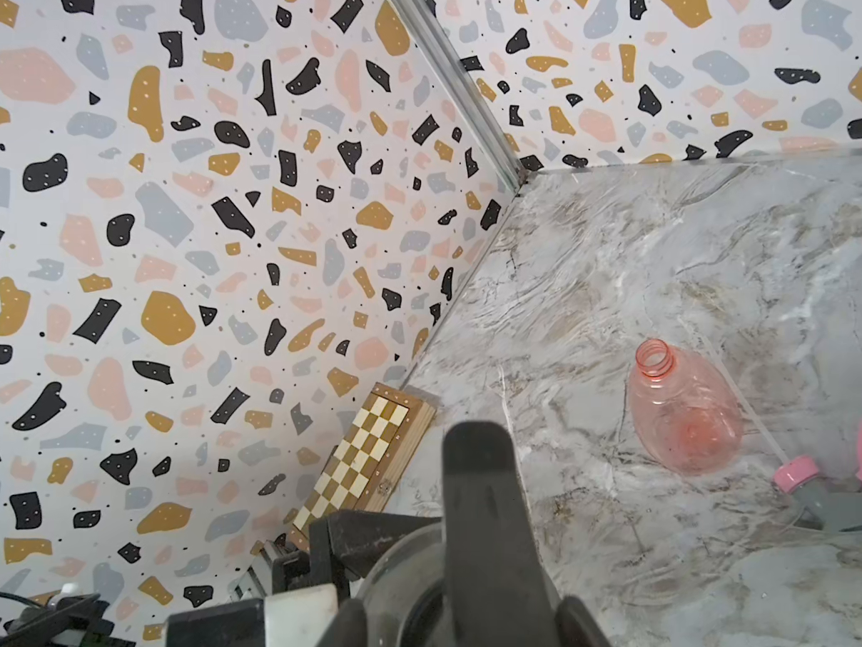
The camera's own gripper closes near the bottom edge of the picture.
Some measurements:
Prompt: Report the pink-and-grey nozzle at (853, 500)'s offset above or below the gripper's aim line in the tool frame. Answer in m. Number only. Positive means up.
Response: -0.159

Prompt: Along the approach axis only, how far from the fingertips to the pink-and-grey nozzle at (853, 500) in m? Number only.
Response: 0.206

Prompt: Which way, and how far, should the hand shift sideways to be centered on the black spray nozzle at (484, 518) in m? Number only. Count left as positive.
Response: -0.003

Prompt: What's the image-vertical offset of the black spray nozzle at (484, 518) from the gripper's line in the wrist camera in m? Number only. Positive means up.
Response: 0.024

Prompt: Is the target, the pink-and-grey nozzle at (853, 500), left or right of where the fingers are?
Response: right

